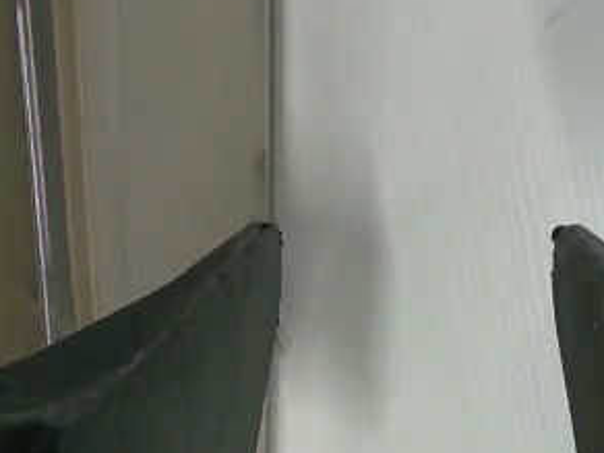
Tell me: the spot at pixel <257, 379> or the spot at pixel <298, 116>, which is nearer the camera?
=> the spot at pixel <257, 379>
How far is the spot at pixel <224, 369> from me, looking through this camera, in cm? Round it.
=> around 11 cm
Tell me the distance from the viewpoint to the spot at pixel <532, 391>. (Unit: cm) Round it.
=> around 30 cm
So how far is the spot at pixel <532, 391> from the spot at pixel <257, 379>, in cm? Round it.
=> around 19 cm
